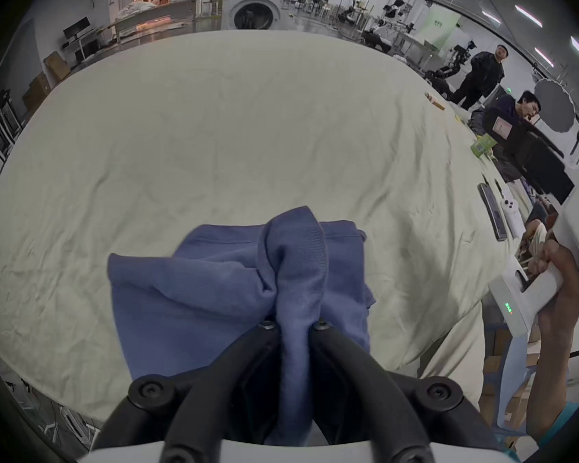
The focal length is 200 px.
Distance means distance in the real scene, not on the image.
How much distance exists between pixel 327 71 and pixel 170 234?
53.8 centimetres

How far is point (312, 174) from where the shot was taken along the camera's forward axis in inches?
10.00

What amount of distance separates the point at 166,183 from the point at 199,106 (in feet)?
0.535

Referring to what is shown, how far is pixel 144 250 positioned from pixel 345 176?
0.277 meters

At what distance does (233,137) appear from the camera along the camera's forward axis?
25.4 centimetres

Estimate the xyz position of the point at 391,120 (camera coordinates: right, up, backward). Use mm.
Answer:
(227, 252, -354)

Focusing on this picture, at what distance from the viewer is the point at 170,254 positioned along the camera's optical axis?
0.612ft

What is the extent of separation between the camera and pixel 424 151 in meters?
0.338

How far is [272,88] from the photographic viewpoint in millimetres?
320

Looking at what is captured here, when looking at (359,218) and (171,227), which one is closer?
(171,227)

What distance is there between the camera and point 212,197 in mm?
216

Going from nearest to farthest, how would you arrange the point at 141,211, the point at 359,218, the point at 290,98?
the point at 141,211
the point at 359,218
the point at 290,98

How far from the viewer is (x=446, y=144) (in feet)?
1.287

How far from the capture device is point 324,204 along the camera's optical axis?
0.801ft

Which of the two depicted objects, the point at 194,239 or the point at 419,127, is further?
the point at 419,127

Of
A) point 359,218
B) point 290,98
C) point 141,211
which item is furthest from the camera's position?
point 290,98

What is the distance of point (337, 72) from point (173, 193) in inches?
20.79

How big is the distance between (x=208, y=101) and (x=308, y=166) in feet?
0.719

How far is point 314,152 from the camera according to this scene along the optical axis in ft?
0.881

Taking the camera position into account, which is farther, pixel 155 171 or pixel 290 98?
pixel 290 98

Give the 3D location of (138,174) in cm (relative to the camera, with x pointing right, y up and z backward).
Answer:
(-20.6, 7.6, -20.7)

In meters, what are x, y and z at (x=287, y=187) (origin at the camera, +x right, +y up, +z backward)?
(-0.002, 0.055, -0.241)

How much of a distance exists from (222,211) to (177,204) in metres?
0.058
